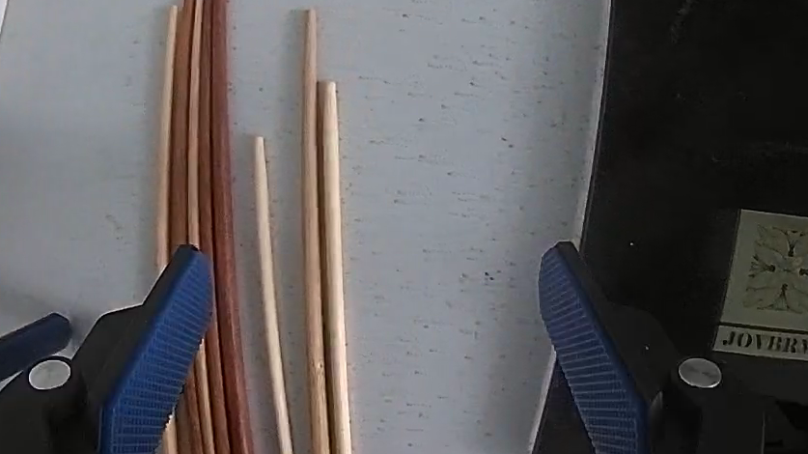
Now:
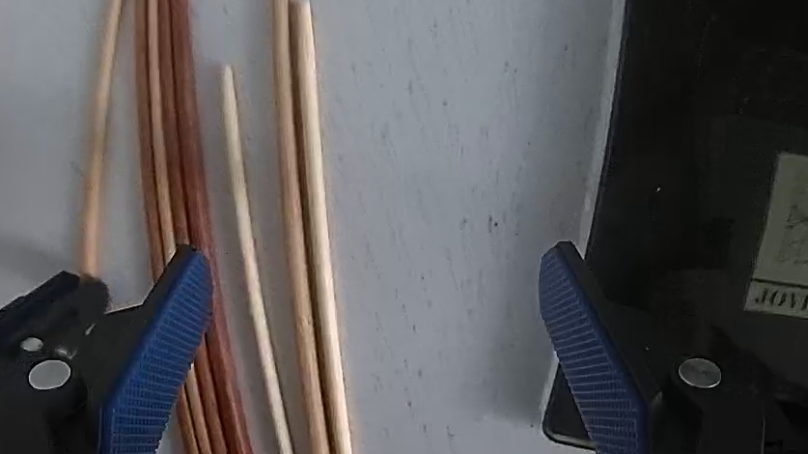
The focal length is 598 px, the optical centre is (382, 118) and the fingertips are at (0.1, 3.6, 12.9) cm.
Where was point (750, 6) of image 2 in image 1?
[715, 83]
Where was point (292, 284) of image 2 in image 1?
[307, 331]
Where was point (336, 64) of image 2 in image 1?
[357, 138]
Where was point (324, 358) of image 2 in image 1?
[333, 401]
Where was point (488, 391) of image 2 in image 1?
[483, 432]
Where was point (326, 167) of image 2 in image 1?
[344, 227]
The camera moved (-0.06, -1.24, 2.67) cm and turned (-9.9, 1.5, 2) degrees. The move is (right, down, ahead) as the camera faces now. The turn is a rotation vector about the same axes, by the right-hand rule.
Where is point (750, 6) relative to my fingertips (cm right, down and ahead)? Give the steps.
Match in image 1: (715, 83)
Lens distortion: too large to triangulate
Depth ~ 13.2 cm
Right of the camera ~ 9.5 cm
Down from the camera ~ -2.9 cm
Offset = (right, down, depth) - fingertips = (9.5, -2.9, 13.2) - (0.1, 3.6, 12.9) = (9.4, -6.5, 0.3) cm
If I closed now, would that point be between the fingertips? no
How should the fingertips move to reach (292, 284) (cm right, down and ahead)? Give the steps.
Match in image 1: (307, 331)
Lens distortion: too large to triangulate
Depth ~ 19.3 cm
Right of the camera ~ -3.0 cm
Down from the camera ~ 5.5 cm
Offset = (right, down, depth) - fingertips = (-3.0, 5.5, 19.3) - (0.1, 3.6, 12.9) = (-3.1, 1.9, 6.4) cm
If I closed now, would that point be between the fingertips? no
